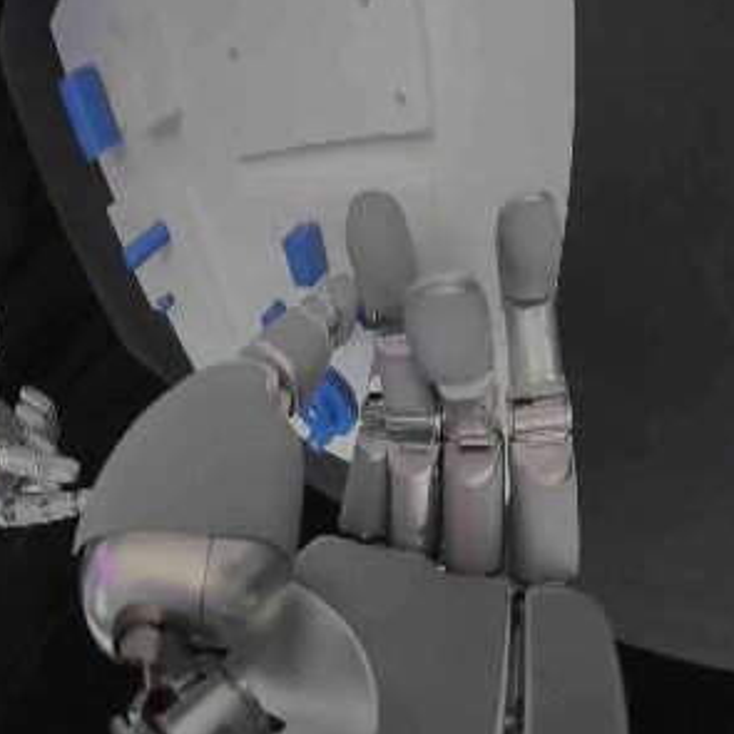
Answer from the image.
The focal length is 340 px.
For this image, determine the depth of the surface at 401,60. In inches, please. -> 3.9
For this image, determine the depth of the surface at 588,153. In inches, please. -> 3.9
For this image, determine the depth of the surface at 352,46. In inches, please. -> 4.0
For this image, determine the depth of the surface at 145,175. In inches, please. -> 8.5
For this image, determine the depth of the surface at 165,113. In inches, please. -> 6.2
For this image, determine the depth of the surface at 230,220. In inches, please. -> 7.8
